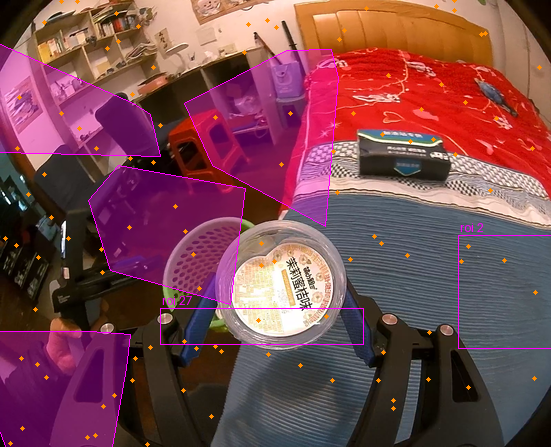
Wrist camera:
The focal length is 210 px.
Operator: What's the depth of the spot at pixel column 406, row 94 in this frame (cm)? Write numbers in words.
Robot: sixty centimetres
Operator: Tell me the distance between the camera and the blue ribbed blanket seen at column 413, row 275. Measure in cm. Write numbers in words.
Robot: twenty centimetres
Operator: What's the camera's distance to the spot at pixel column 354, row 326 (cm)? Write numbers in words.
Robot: eight centimetres
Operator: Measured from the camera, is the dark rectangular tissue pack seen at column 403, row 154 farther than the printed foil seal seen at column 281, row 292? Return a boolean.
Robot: true
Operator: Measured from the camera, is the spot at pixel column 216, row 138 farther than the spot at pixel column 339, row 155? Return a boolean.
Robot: true
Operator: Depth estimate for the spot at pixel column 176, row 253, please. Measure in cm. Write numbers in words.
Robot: forty-nine centimetres
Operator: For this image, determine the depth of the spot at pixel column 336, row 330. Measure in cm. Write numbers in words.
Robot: twenty centimetres
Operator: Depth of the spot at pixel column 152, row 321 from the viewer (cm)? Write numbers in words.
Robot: seven centimetres
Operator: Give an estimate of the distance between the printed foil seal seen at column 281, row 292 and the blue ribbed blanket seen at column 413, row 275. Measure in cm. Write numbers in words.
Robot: nineteen centimetres
